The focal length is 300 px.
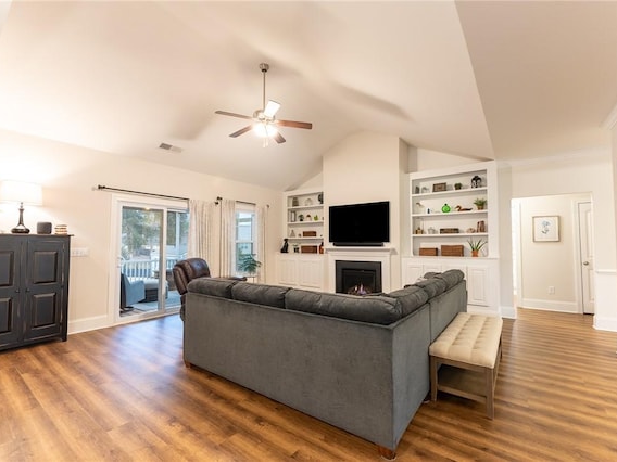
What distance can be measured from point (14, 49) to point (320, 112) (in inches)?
144

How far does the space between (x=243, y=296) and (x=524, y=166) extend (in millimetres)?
5112

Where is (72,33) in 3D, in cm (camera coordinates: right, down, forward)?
(-223, -187, 296)

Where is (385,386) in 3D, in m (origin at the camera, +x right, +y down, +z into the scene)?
(0.46, 0.93, 1.79)

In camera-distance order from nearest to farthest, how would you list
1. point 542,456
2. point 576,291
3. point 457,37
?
point 542,456 < point 457,37 < point 576,291

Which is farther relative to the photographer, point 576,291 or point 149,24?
point 576,291

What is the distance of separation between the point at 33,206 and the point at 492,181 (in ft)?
22.3

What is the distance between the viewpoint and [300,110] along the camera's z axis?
4.87 m

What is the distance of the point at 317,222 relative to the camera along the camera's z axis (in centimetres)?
707

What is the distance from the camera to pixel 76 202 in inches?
179

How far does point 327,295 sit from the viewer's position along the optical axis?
2168 mm

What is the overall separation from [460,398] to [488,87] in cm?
284

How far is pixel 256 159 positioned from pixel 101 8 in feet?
11.3

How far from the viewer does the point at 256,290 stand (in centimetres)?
252

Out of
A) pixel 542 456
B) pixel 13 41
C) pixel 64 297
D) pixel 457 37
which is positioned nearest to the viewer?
pixel 542 456

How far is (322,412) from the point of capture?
6.84 feet

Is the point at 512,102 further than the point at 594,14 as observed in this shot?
Yes

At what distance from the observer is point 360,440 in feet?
6.32

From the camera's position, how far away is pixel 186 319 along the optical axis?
3.13m

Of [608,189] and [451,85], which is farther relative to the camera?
[608,189]

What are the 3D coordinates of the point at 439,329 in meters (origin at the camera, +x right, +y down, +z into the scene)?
(1.16, 0.87, 2.62)

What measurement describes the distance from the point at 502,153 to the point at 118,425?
5.62 m

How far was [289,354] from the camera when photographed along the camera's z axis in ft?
7.42
